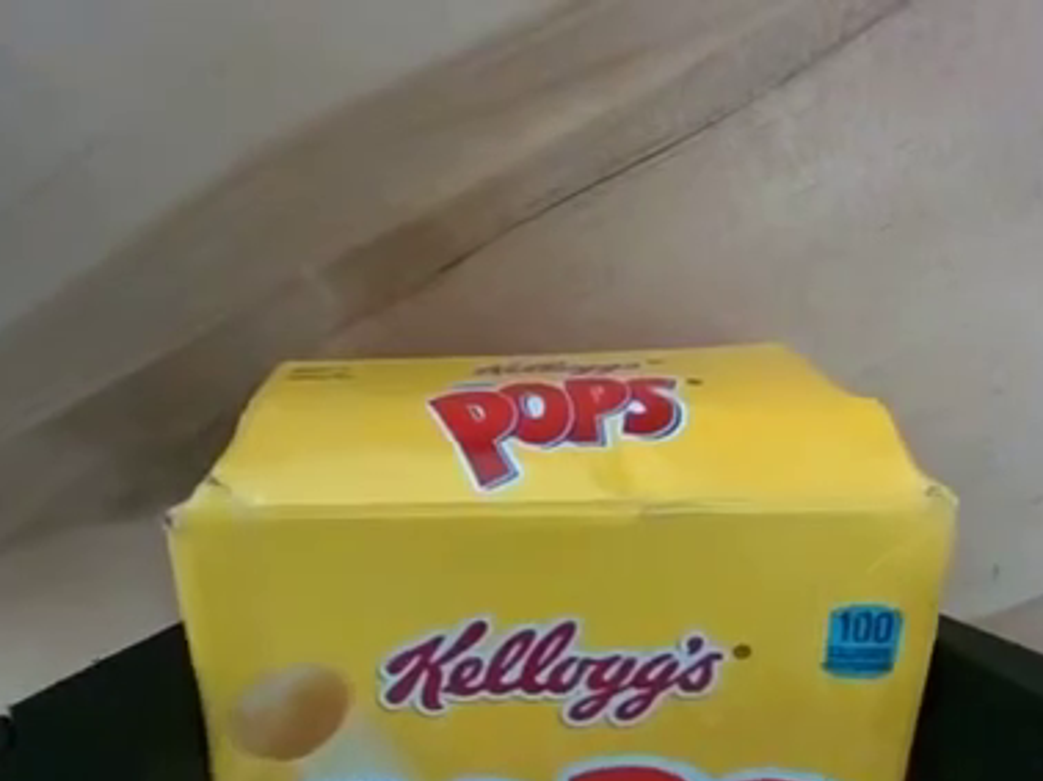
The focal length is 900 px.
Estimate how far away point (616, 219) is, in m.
0.110
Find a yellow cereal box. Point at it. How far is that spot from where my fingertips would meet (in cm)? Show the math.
Where the fingertips would meet: at (579, 642), depth: about 10.9 cm
Yellow cereal box: at (561, 575), depth: about 7.6 cm
Ahead = object depth - fingertip depth = 7.6 - 10.9 = -3.3 cm
Right of the fingertips: about -0.5 cm
Down from the fingertips: about -1.1 cm
Total distance = sqrt(ahead^2 + right^2 + down^2) = sqrt((-3.3)^2 + (-0.5)^2 + (-1.1)^2) = 3.5 cm
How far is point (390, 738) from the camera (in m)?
0.082
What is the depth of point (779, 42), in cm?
10.2
